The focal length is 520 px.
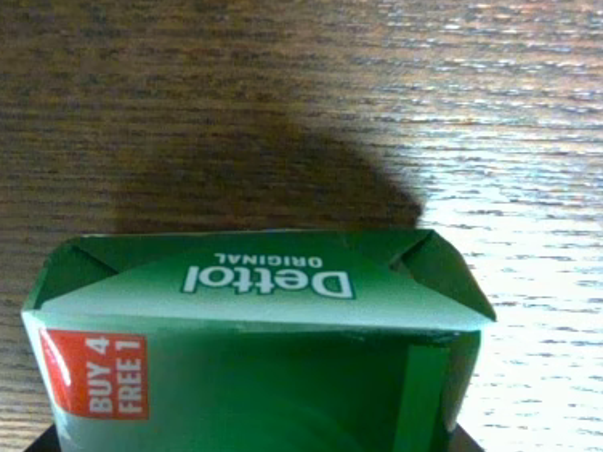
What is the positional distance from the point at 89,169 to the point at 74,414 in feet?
0.118

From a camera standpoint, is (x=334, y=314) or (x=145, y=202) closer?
(x=334, y=314)

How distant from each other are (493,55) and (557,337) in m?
0.051

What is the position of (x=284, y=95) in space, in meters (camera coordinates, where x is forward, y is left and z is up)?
(0.074, 0.003, 0.018)

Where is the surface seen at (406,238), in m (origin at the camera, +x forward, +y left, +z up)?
(0.080, -0.015, -0.002)

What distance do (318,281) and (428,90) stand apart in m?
0.032

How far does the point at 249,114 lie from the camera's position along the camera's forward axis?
0.245 feet

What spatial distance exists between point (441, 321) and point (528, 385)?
0.051m

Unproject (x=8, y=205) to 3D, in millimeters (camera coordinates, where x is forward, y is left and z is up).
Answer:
(76, 46, 3)

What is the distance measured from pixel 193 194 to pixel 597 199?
0.203 ft

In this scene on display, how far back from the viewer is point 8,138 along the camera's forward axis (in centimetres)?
7.2

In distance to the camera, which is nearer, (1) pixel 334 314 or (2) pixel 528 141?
(1) pixel 334 314

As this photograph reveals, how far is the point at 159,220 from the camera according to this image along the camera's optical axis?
0.261 ft

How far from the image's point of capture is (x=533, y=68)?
0.076 meters

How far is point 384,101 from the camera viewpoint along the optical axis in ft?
0.249

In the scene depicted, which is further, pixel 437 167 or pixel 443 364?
pixel 437 167

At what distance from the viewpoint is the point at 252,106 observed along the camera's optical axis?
7.4cm

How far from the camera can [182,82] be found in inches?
2.82

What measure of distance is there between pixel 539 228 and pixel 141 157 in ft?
0.205

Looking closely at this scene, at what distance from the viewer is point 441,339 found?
0.193 feet

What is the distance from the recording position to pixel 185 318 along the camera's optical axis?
0.181 ft
